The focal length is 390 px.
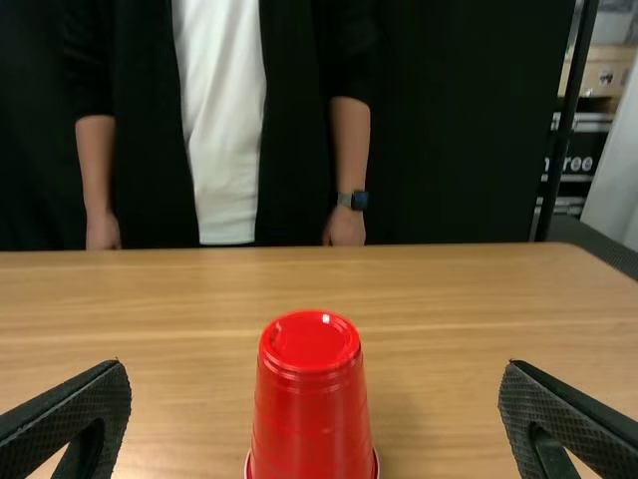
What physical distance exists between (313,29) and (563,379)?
0.57m

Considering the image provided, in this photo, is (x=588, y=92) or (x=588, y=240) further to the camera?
(x=588, y=92)

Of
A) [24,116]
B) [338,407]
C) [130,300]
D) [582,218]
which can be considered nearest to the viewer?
[338,407]

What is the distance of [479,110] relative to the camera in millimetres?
762

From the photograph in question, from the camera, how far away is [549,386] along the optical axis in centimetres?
7.6

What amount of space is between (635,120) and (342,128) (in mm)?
2072

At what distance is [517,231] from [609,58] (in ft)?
5.75

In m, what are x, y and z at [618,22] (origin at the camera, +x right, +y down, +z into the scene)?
(1.512, -1.083, 1.899)

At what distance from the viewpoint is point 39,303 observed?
495mm

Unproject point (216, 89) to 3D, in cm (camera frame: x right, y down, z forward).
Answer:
(-15.2, -24.1, 61.1)

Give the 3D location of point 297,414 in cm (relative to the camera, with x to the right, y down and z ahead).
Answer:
(-0.9, 10.0, 22.3)

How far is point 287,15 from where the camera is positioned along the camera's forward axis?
0.58 m

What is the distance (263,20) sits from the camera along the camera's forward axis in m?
0.58

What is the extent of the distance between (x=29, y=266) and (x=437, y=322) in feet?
1.97

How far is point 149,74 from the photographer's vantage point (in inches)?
23.52

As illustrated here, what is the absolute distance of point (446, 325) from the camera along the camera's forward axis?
0.44 m

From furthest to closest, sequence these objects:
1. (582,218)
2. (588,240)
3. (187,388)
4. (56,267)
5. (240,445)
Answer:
1. (582,218)
2. (588,240)
3. (56,267)
4. (187,388)
5. (240,445)

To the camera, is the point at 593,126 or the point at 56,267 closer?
the point at 56,267

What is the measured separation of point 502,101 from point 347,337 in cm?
71.5

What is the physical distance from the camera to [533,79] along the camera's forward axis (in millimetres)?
756

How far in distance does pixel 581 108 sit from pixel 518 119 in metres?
1.68

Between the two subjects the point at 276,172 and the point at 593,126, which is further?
the point at 593,126

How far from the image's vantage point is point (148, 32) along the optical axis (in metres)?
0.58
